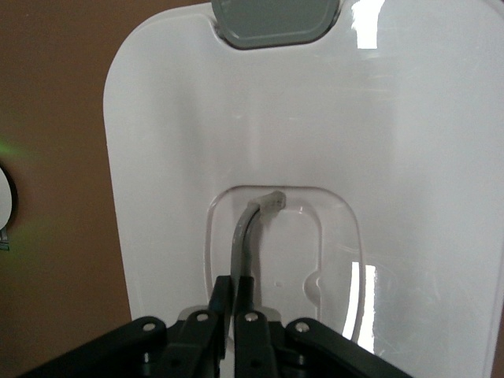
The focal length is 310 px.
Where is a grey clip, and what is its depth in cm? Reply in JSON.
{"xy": [272, 20], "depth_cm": 22.1}
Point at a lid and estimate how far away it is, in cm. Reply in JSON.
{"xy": [426, 142], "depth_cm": 21.0}
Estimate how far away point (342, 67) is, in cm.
22.4
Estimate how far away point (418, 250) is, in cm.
22.5
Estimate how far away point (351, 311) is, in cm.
24.1
